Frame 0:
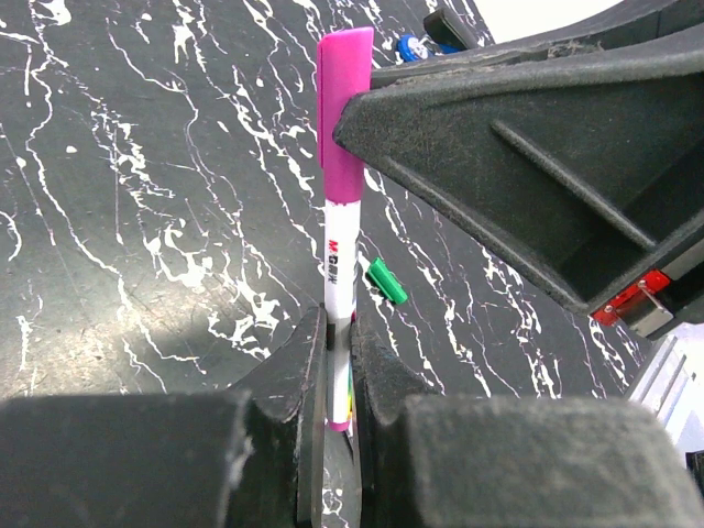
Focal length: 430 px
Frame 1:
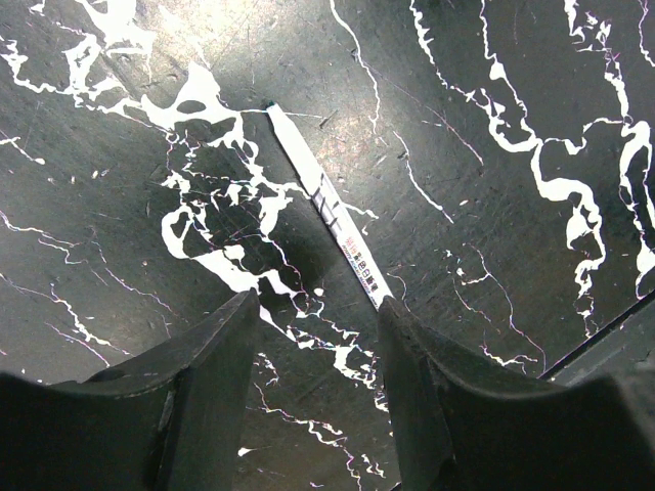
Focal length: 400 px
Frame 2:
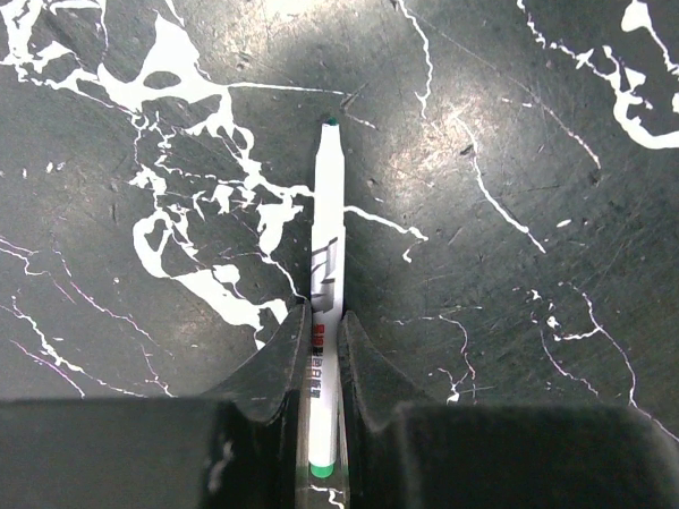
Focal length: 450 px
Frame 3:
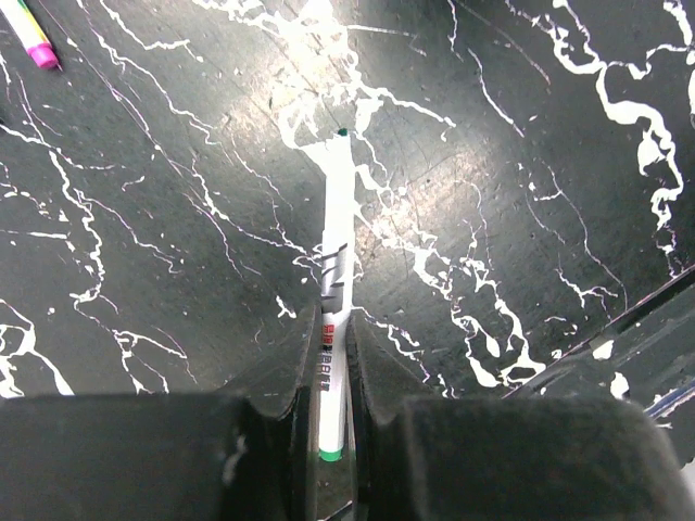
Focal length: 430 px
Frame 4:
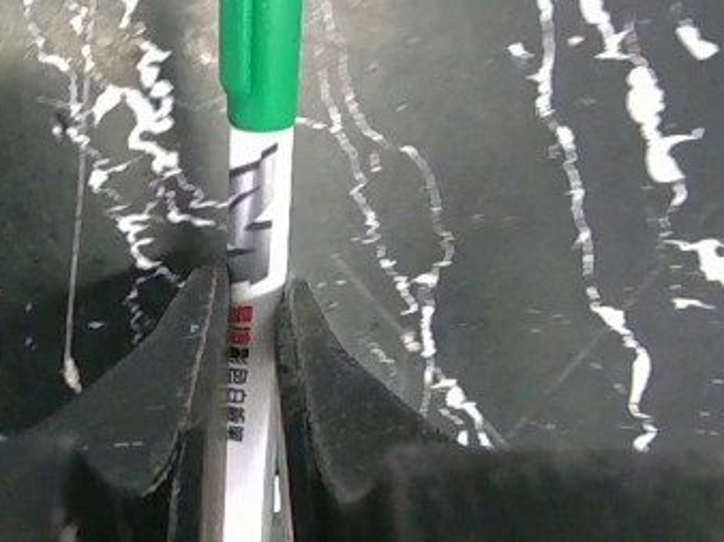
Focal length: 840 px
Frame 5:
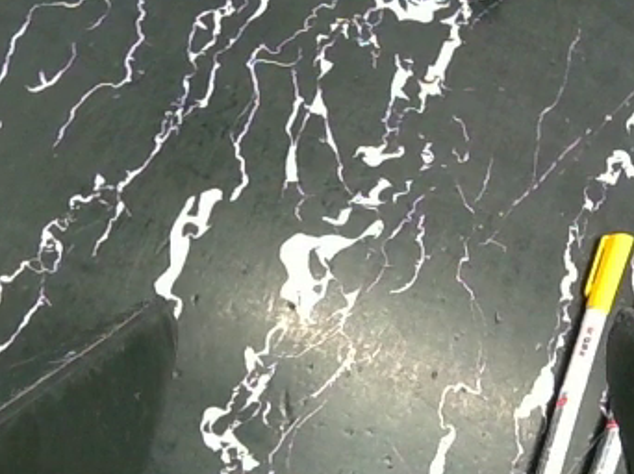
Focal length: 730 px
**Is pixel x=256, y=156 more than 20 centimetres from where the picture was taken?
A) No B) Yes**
B) Yes

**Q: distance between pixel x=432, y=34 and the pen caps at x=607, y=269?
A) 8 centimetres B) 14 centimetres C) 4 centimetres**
B) 14 centimetres

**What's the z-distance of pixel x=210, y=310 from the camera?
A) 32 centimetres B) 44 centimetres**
A) 32 centimetres

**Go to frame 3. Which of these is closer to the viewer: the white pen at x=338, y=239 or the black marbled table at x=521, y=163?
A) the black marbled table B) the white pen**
B) the white pen

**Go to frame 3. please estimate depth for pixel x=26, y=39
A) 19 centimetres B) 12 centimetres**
A) 19 centimetres

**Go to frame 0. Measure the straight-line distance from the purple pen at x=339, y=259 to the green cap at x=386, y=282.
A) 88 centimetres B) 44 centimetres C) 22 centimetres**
C) 22 centimetres

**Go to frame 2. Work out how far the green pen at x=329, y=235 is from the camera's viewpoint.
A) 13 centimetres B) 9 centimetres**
A) 13 centimetres

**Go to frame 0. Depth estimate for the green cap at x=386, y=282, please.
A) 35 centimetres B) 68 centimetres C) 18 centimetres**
A) 35 centimetres

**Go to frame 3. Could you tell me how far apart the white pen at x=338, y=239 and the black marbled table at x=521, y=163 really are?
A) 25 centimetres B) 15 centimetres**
B) 15 centimetres

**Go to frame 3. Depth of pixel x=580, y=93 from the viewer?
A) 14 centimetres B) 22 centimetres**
B) 22 centimetres

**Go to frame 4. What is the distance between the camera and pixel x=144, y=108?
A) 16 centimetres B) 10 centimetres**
A) 16 centimetres

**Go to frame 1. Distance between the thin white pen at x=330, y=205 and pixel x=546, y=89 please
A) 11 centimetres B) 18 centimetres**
A) 11 centimetres

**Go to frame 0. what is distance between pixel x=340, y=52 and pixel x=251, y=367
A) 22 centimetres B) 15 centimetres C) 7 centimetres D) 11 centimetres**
A) 22 centimetres

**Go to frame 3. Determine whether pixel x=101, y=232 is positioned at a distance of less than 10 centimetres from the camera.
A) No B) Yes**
A) No

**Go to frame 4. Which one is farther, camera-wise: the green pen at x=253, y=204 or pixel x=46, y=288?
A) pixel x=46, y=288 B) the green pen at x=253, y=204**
A) pixel x=46, y=288

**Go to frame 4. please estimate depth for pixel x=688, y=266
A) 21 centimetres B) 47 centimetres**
A) 21 centimetres

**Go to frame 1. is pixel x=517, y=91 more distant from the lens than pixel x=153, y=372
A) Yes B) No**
A) Yes

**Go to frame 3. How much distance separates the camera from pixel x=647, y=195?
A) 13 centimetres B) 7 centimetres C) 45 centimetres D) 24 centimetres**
D) 24 centimetres

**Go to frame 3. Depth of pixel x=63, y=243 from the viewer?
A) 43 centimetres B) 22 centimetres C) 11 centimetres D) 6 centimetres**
B) 22 centimetres

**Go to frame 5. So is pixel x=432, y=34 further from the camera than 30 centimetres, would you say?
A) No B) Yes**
B) Yes

